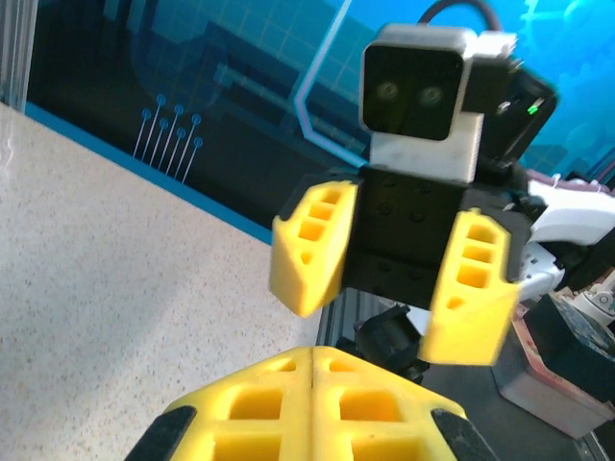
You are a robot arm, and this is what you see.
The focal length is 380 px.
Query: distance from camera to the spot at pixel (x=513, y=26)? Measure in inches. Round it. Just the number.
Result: 22
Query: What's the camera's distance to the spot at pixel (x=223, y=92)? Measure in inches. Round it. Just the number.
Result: 26
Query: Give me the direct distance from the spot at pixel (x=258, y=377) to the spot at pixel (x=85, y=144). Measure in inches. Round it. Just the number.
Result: 31
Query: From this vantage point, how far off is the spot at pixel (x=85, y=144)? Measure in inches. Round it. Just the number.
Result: 28
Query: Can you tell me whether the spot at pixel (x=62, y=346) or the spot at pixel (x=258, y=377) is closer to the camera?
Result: spot at pixel (x=258, y=377)
